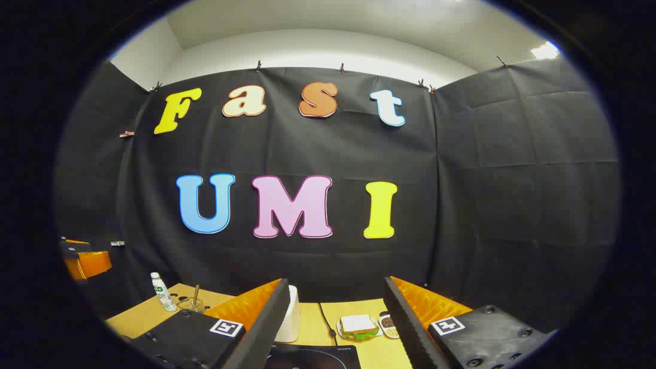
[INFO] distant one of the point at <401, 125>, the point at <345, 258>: The point at <401, 125>.
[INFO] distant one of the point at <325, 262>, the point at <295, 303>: The point at <325, 262>.
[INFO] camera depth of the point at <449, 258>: 82 centimetres.
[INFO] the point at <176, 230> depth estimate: 72 centimetres.
